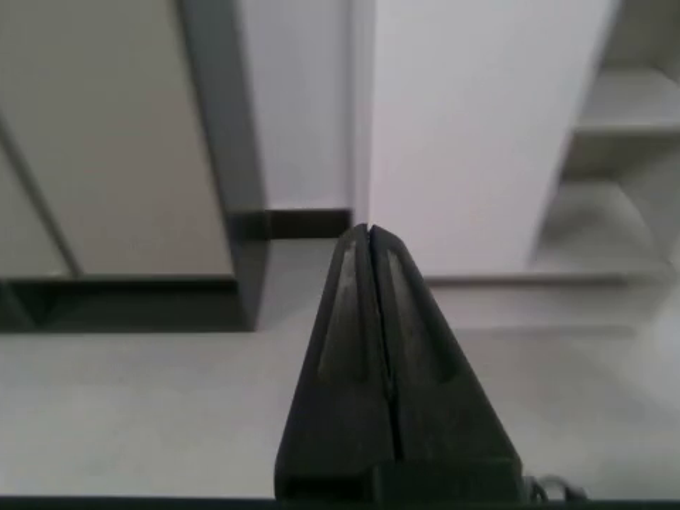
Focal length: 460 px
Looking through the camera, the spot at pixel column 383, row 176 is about 0.549 meters away.
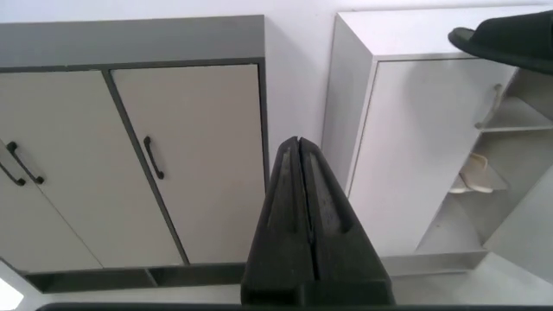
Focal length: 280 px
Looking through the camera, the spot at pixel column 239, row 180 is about 0.586 meters away.
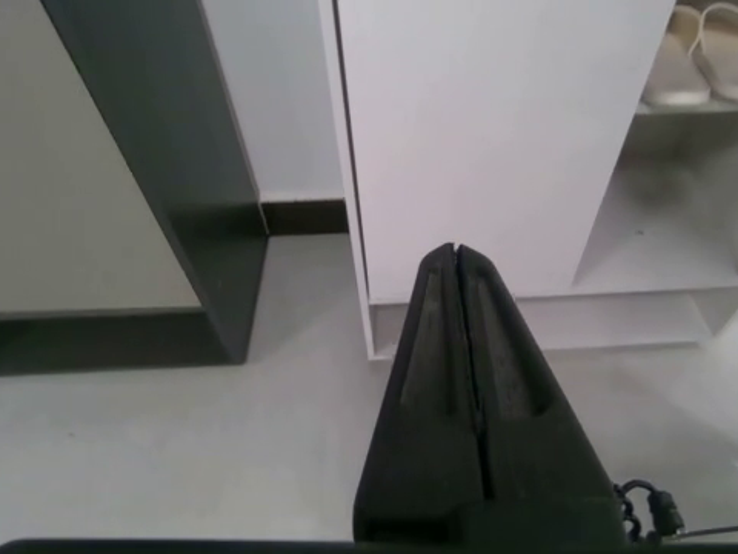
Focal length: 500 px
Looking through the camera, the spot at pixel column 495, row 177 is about 0.430 meters away.
